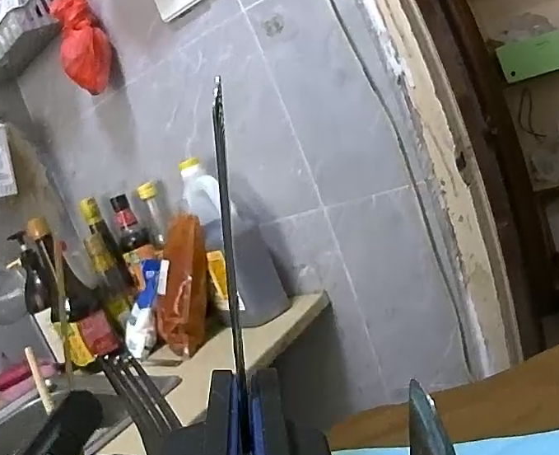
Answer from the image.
(1) What's the depth of the spot at pixel (70, 167) in this frame? [m]
Solution: 0.963 meters.
(2) From this vantage point, how far off is the spot at pixel (249, 182)? [m]
Solution: 0.759 meters.
(3) Estimate the real-world distance between the spot at pixel (224, 315) and the spot at pixel (249, 182). [m]
Solution: 0.202 meters.
(4) What's the camera's distance to the spot at pixel (526, 212)? [m]
Solution: 1.696 meters.
(5) Which object lies further away from the lens, the spot at pixel (297, 391) or the spot at pixel (190, 396)?
Solution: The spot at pixel (297, 391).
